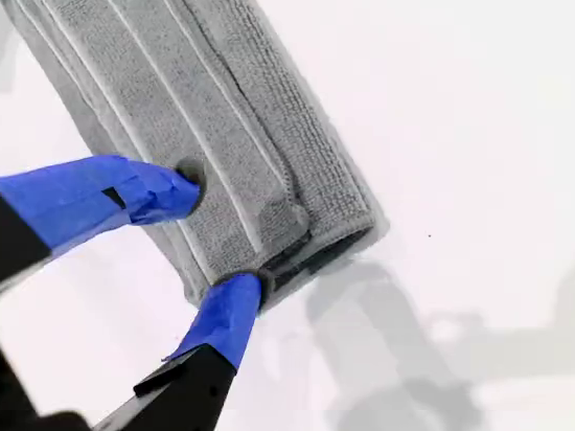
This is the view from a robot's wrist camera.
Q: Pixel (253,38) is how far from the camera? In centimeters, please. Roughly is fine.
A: 19 centimeters
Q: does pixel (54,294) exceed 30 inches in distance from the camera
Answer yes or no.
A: no
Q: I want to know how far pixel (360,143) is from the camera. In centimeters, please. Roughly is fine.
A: 18 centimeters
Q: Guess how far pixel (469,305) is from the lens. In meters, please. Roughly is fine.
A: 0.17 meters
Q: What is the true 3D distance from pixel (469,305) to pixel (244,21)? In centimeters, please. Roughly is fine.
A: 14 centimeters
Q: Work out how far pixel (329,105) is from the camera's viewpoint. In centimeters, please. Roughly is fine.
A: 19 centimeters
